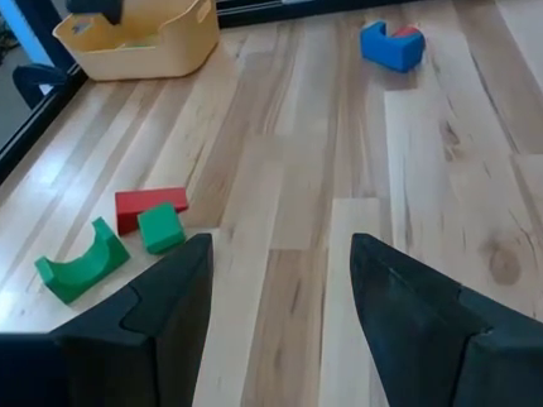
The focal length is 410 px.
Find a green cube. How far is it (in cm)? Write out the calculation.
Location: (161, 229)
Endpoints: (142, 235), (179, 221)
Span in pixels = sqrt((179 - 142)^2 + (235 - 221)^2) = 40 px
Physical span ≈ 3.1 cm
Distance = focal length * physical span / span in pixels = 410 * 3.1 / 40 = 31.8 cm
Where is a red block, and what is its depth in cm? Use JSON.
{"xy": [135, 202], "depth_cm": 34.8}
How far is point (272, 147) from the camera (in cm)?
38.8
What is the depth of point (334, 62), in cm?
47.2
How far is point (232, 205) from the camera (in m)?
0.346
